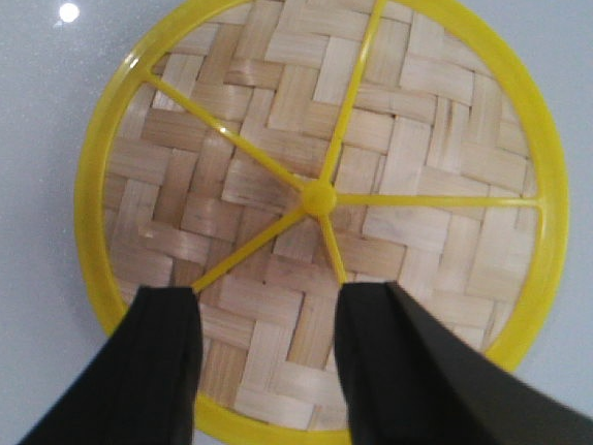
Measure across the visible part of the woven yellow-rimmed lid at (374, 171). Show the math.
Real span ~ 21.9 cm
Edges: (91, 298), (540, 98)
Span in the image = sqrt((540 - 91)**2 + (298 - 98)**2) = 492 px
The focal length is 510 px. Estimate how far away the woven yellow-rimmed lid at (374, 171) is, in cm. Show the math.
Depth = focal length * real span / span in the image = 510 * 21.9 / 492 = 22.7 cm
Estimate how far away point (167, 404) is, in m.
0.07
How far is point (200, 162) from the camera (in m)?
0.22
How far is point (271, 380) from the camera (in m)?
0.21
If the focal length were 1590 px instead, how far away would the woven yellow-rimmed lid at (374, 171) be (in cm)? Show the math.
Depth = focal length * real span / span in the image = 1590 * 21.9 / 492 = 70.8 cm
